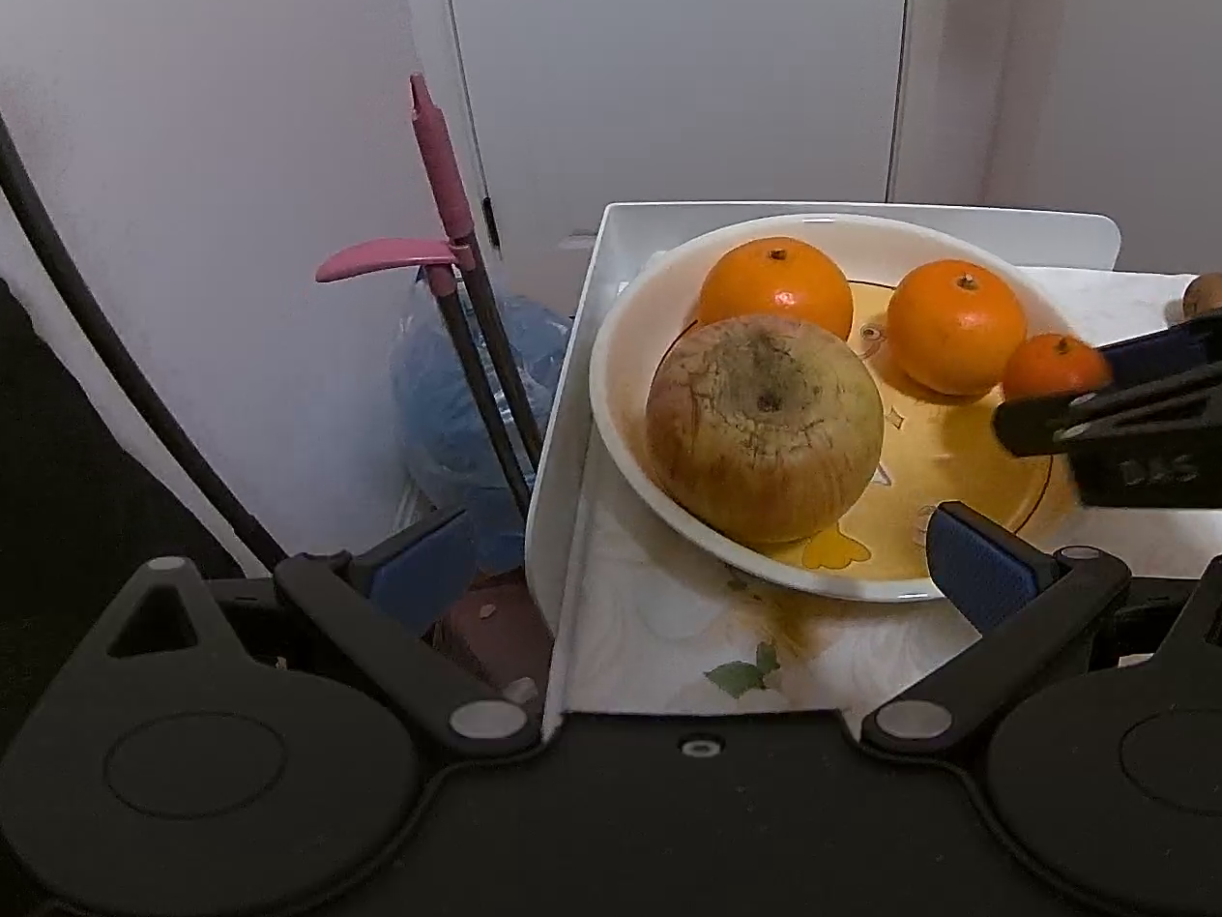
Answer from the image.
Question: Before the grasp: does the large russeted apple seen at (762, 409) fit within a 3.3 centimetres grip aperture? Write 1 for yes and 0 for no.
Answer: 0

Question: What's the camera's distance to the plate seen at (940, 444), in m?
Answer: About 0.260 metres.

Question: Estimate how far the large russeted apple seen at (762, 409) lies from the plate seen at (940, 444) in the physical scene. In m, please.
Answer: My estimate is 0.097 metres.

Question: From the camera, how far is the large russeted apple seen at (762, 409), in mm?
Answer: The camera is 198 millimetres from the large russeted apple seen at (762, 409).

